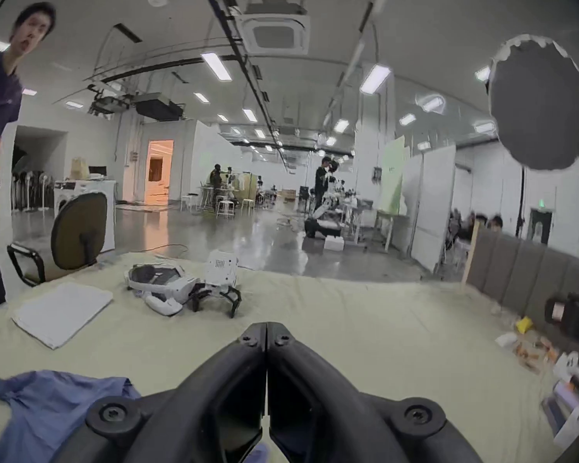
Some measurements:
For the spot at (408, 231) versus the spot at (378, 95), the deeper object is the spot at (378, 95).
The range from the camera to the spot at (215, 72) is 3.8 m.
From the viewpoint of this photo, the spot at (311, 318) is 0.7 m away.
